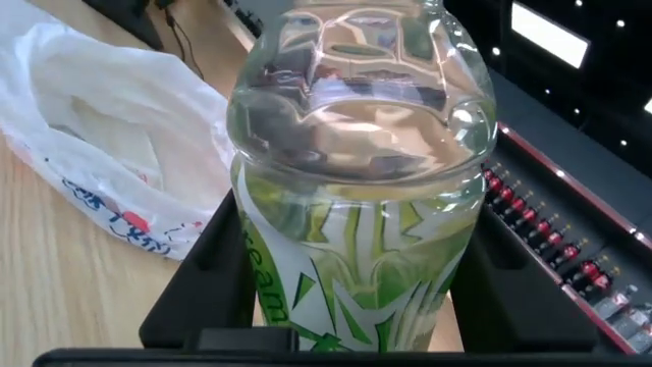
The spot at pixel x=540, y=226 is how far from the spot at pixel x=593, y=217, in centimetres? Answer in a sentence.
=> A straight line from the spot at pixel x=593, y=217 to the spot at pixel x=540, y=226 would be 22.8 cm long.
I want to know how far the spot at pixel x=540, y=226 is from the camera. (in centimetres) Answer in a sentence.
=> The scene depth at the spot at pixel x=540, y=226 is 167.3 cm.
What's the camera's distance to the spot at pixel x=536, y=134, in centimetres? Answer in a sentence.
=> Relative to the camera, the spot at pixel x=536, y=134 sits at a depth of 190.0 cm.
